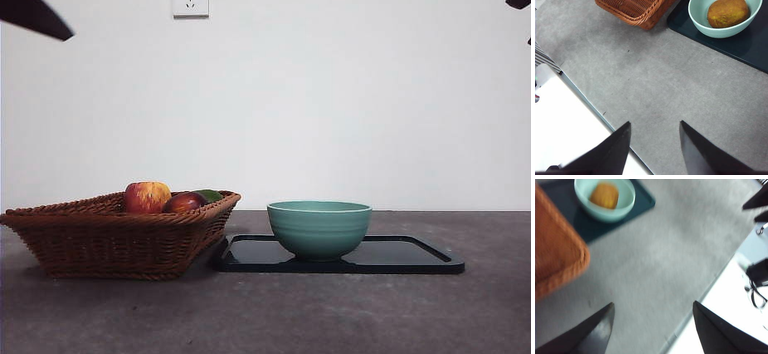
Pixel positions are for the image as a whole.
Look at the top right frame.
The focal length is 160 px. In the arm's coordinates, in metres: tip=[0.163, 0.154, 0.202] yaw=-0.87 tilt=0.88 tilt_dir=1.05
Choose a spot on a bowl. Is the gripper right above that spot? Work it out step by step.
Bowl: pixel (717, 32)
Spot straight below the gripper: (694, 148)
Error right in the image: about 0.063 m
Error up in the image: about 0.178 m
Image right, in the arm's axes = (cos(yaw), sin(yaw)) = (cos(-0.87), sin(-0.87)) = (0.645, -0.764)
Image up, in the arm's axes = (-sin(yaw), cos(yaw)) = (0.764, 0.645)
Move = error right * image right + error up * image up = 0.063 * (0.645, -0.764) + 0.178 * (0.764, 0.645) = (0.177, 0.067) m
New position = tip + move = (0.163, 0.154) + (0.177, 0.067) = (0.340, 0.221) m
Distance to move = sqrt(0.177^2 + 0.067^2) = 0.189 m
Lined up (within 0.02 m)? 0.189 >= 0.02, so no
